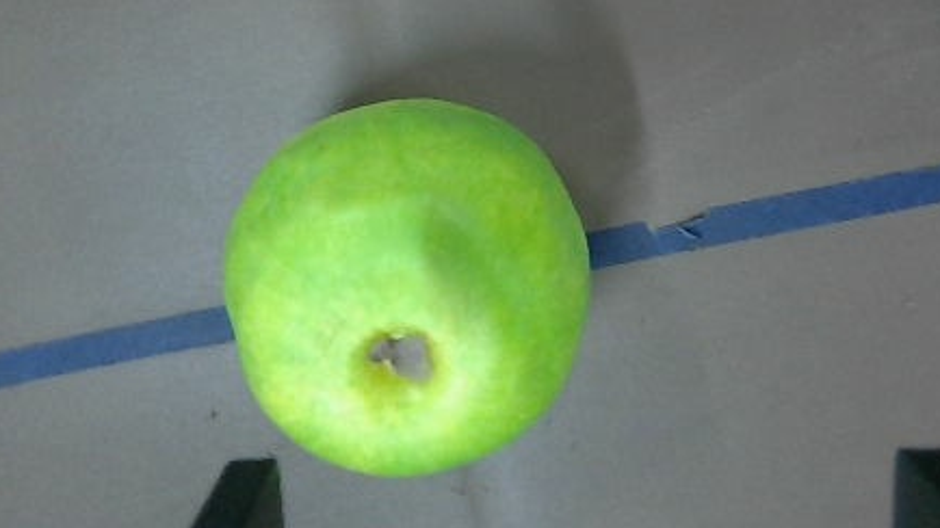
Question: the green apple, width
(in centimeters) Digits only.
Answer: 7

